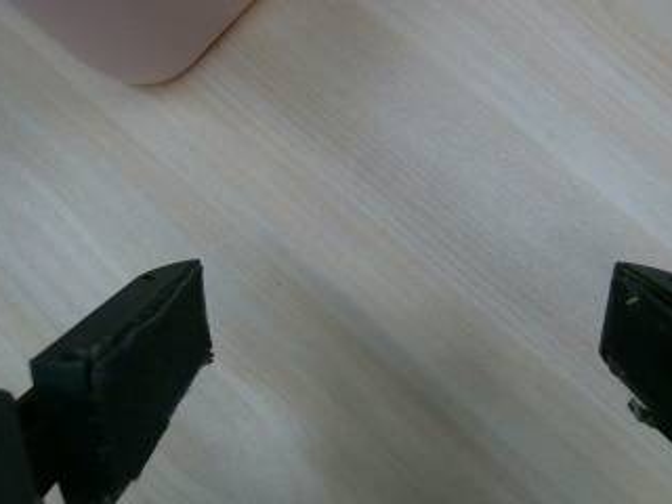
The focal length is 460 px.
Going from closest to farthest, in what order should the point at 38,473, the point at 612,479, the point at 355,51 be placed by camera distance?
the point at 38,473, the point at 612,479, the point at 355,51

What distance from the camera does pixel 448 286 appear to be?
0.133m

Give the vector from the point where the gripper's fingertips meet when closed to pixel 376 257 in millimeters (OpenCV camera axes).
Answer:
(-4, -5, 24)

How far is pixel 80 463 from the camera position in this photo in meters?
0.064

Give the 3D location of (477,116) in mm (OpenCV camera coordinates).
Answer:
(44, -42, 140)

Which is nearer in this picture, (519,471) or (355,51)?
(519,471)

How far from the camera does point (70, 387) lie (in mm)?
61

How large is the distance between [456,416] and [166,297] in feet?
0.289

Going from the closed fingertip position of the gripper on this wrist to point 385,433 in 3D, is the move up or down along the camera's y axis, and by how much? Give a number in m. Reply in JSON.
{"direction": "down", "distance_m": 0.045}

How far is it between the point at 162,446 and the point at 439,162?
11.6 cm

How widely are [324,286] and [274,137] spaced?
49mm

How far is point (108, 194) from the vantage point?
0.473 ft

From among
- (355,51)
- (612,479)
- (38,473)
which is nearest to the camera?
(38,473)

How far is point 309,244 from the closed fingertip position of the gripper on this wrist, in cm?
3.6

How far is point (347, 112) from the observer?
0.143 meters

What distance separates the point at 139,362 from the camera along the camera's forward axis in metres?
0.071

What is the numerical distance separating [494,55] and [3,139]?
0.157 metres

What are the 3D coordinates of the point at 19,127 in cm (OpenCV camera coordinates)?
(-9.9, -3.9, 14.9)

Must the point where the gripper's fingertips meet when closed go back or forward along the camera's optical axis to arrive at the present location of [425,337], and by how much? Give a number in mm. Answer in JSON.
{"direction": "forward", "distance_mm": 20}

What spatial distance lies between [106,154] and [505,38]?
13.1 cm

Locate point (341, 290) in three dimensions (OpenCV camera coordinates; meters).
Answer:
(0.002, 0.011, 0.135)

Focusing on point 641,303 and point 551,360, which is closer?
point 641,303

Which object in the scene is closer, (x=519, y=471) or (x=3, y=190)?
(x=519, y=471)

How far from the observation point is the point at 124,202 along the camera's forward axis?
0.144 m

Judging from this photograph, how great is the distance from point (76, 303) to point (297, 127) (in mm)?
85

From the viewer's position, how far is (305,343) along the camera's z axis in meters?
0.134

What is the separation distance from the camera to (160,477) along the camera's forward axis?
0.432 feet
